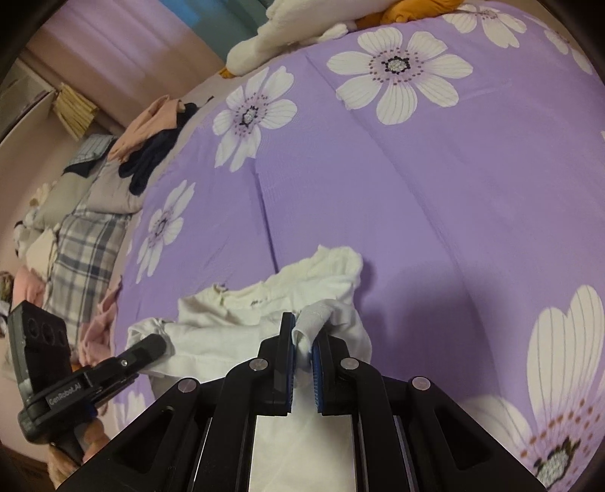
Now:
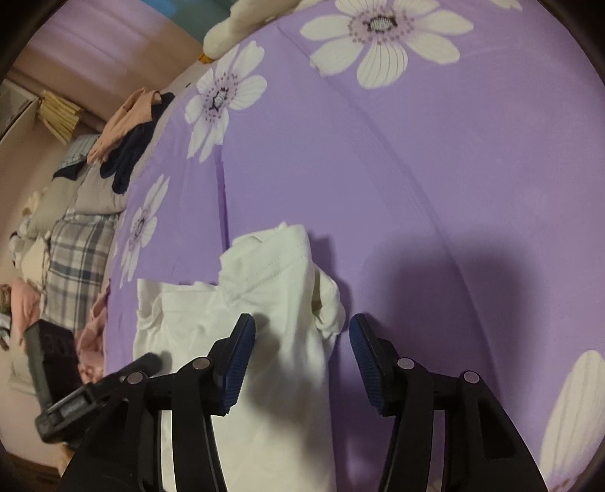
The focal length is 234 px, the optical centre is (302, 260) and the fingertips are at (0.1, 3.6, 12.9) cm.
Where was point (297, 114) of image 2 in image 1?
[326, 140]
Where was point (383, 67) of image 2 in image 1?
[398, 106]
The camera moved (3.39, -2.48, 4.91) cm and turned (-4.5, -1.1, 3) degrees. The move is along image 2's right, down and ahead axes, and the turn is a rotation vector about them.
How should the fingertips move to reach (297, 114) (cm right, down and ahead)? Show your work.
Same point in image 1: (326, 140)
Lens distortion: too large to triangulate
Estimated depth ≈ 21.4 cm
Right of the camera ≈ -0.5 cm
Down from the camera ≈ -15.4 cm
From the fingertips = (right, down, depth) - fingertips = (-0.5, -15.4, 21.4) - (0.1, 3.6, 12.9) = (-0.6, -19.0, 8.5) cm
Would the fingertips close on that exact spot? no
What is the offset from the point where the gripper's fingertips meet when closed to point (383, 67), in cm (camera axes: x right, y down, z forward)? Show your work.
Same point in image 1: (398, 106)
Lens distortion: too large to triangulate
Estimated depth ≈ 16.6 cm
Right of the camera ≈ 8.3 cm
Down from the camera ≈ -19.5 cm
From the fingertips = (right, down, depth) - fingertips = (8.3, -19.5, 16.6) - (0.1, 3.6, 12.9) = (8.2, -23.1, 3.7) cm
Would the fingertips close on that exact spot? no
